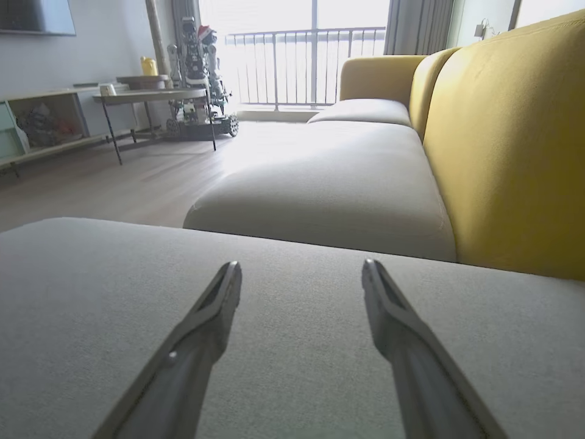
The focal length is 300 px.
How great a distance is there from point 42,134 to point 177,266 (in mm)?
2527

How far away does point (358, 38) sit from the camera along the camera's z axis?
3.442m

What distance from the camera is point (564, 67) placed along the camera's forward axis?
374 millimetres

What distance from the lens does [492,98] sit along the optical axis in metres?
0.532

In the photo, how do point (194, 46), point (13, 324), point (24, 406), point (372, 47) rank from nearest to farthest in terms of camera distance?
point (24, 406) → point (13, 324) → point (194, 46) → point (372, 47)

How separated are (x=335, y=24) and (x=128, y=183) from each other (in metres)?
2.904

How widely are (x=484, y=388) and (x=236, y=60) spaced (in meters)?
4.329

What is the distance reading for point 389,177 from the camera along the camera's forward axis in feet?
2.368

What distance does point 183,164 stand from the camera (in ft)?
7.299

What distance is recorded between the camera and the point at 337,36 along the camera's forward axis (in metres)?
3.497

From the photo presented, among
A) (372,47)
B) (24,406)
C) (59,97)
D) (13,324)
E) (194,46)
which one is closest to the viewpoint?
(24,406)

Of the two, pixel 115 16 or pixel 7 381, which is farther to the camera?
pixel 115 16

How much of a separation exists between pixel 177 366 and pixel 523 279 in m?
0.427

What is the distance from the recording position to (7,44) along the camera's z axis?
6.841 ft

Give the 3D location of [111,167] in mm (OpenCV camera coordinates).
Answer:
(-1302, -368, 2202)

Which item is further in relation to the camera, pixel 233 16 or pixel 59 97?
pixel 233 16

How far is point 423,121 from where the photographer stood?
1501 millimetres

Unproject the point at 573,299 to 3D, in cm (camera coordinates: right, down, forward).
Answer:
(31.1, 8.7, 31.3)

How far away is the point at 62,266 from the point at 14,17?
8.890 ft

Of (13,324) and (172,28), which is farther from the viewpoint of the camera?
(172,28)

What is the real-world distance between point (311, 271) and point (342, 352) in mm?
128

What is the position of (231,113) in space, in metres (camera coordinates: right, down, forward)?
(-0.630, -1.091, 3.209)

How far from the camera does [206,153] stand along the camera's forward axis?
2.476m
